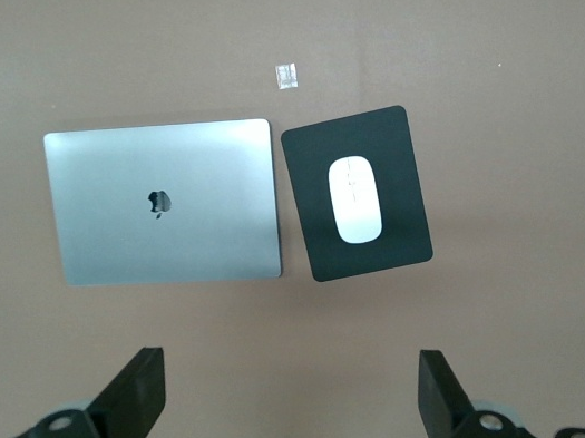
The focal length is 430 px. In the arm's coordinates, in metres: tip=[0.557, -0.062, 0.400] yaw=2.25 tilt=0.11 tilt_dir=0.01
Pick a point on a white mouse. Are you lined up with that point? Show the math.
White mouse: pixel (352, 185)
Where the gripper would land: (333, 189)
Gap right in the image ≈ 0.025 m
Gap up in the image ≈ 0.006 m
Image right, in the arm's axes = (cos(yaw), sin(yaw)) = (cos(2.25), sin(2.25)) = (-0.628, 0.778)
Image up, in the arm's axes = (-sin(yaw), cos(yaw)) = (-0.778, -0.628)
Move = gap right × image right + gap up × image up = 0.025 × (-0.628, 0.778) + 0.006 × (-0.778, -0.628) = (-0.020, 0.016) m
Goal = tip + move = (0.557, -0.062) + (-0.020, 0.016) = (0.537, -0.046) m
Distance to move = √((-0.020)² + 0.016²) = 0.026 m
Lined up (within 0.02 m)? 0.026 ≥ 0.02, so no
